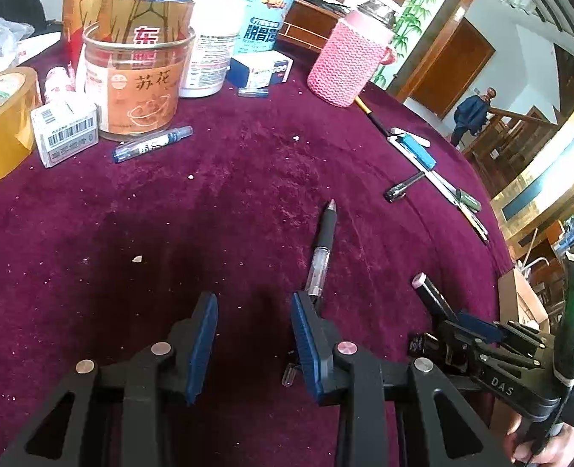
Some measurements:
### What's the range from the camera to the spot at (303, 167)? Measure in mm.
Maybe 230 mm.

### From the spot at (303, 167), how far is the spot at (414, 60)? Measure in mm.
Somewhere around 1146 mm.

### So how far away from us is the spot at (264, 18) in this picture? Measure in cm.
Estimated at 22.6 cm.

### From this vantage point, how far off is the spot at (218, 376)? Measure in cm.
Around 11.7 cm.

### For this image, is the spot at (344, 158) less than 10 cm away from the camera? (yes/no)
No

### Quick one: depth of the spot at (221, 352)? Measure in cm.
12.4 cm.

